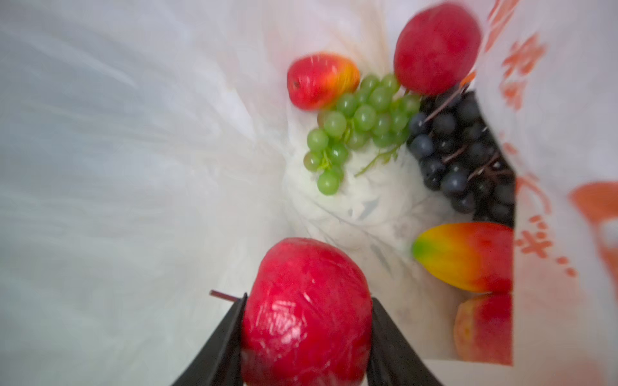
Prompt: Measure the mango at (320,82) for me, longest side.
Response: roughly 6.6 cm

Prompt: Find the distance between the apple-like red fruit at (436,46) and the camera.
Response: roughly 14.8 cm

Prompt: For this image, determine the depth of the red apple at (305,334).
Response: roughly 6.3 cm

